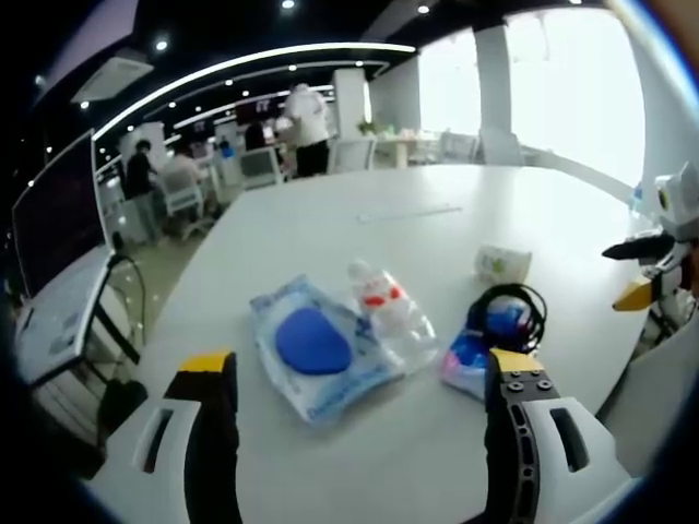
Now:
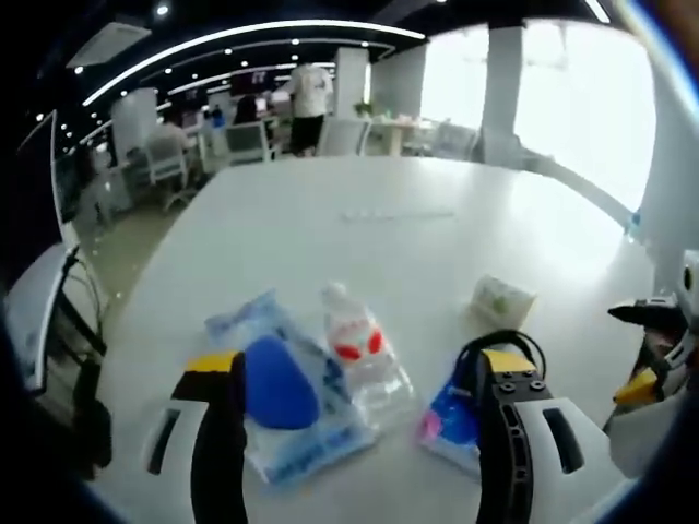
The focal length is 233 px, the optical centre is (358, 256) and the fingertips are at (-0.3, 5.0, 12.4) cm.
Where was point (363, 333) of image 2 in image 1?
[385, 287]
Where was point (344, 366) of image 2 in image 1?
[372, 312]
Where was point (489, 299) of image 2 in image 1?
[489, 263]
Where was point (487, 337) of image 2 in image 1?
[493, 291]
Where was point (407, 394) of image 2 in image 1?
[428, 338]
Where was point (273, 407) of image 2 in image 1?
[312, 358]
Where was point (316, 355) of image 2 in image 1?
[348, 316]
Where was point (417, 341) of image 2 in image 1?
[433, 302]
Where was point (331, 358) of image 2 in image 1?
[361, 317]
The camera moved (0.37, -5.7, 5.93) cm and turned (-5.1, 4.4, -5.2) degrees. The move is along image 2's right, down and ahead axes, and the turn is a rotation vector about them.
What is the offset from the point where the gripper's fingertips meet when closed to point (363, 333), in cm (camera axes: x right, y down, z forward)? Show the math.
In image 1: (385, 287)
Lens distortion: small
With the camera's turn undone = (385, 287) rotated by (5.1, -4.4, 5.2) degrees = (365, 267)
Disparity in y = 267 - 333 = -66 px
Pixels from centre = 267 - 256 = 11 px
Depth = (focal length · move down - pixels from centre · move ahead) / disparity = (233 · (-5.7) - 11 · 5.93) / (-66) = (-1328.1 - 65.23) / (-66) = -1393.33 / (-66) = 21.1 cm
Right of the camera ≈ 0.5 cm
Down from the camera ≈ 7.4 cm
Offset = (right, down, depth) - fingertips = (0.5, 7.4, 21.1) - (-0.3, 5.0, 12.4) = (0.8, 2.4, 8.7) cm
Between the fingers? no
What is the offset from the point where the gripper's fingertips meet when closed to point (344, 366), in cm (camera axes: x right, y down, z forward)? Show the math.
In image 1: (372, 312)
Lens distortion: too large to triangulate
Estimated depth ≈ 18.5 cm
Right of the camera ≈ -1.2 cm
Down from the camera ≈ 9.5 cm
Offset = (right, down, depth) - fingertips = (-1.2, 9.5, 18.5) - (-0.3, 5.0, 12.4) = (-0.9, 4.5, 6.1) cm
Between the fingers? no
